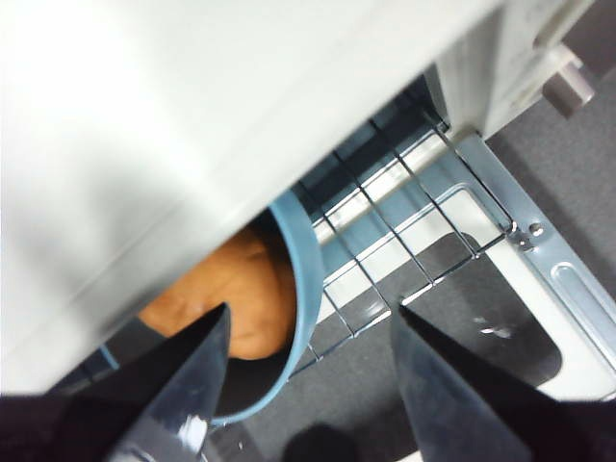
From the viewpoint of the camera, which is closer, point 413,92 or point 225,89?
point 225,89

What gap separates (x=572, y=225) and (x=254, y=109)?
0.230m

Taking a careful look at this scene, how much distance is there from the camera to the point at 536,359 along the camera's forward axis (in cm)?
25.1

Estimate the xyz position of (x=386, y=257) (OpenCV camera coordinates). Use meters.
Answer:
(0.040, 0.016, 0.248)

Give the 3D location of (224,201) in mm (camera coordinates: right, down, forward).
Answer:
(-19, -6, 89)

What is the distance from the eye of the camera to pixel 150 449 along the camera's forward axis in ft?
0.260

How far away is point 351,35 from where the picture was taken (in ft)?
0.251

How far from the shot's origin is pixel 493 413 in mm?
77

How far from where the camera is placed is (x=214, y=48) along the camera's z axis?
0.084 metres

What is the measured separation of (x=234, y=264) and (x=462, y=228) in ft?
0.415

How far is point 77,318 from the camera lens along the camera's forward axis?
0.346 ft

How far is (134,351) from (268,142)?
0.219 metres

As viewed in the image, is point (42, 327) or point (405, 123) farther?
point (405, 123)

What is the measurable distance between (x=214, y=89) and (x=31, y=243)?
60 mm

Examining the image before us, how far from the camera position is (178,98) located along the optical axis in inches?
3.46

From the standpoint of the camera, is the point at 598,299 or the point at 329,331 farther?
the point at 329,331

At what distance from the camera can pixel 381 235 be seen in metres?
0.247

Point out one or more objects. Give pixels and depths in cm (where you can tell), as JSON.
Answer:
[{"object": "orange potato", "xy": [231, 297]}, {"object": "bowl", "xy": [305, 280], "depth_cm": 15.2}]
